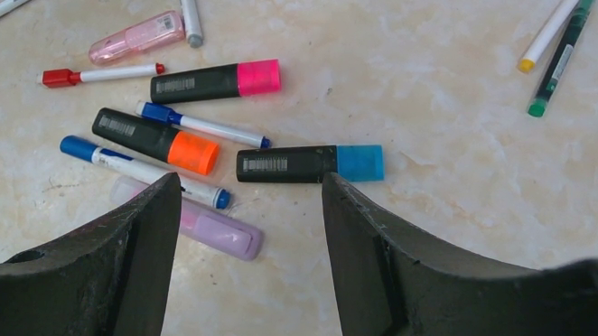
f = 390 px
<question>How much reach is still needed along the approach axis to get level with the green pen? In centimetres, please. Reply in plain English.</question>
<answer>Along the gripper's pointing direction, the green pen lies ahead of the fingertips by 13.4 cm.</answer>
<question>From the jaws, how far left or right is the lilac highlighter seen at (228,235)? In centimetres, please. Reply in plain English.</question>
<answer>The lateral shift required before the jaws line up with the lilac highlighter seen at (228,235) is 1.9 cm to the left.</answer>
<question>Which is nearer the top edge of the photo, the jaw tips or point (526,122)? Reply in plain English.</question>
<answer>Point (526,122) is nearer the top of the photo than the jaw tips.</answer>
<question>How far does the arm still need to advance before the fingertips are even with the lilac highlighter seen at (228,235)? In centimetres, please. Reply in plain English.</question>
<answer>Along the tool axis, the lilac highlighter seen at (228,235) sits beyond the tool tip by 3.8 cm.</answer>
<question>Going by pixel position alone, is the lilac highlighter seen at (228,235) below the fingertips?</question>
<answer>Yes.</answer>
